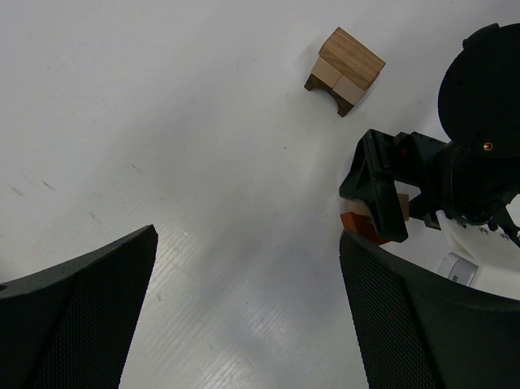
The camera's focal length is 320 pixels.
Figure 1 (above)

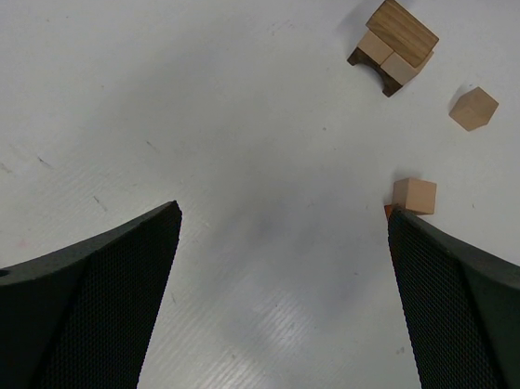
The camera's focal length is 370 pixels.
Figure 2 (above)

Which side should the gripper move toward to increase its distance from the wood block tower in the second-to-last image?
left

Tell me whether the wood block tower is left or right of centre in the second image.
right

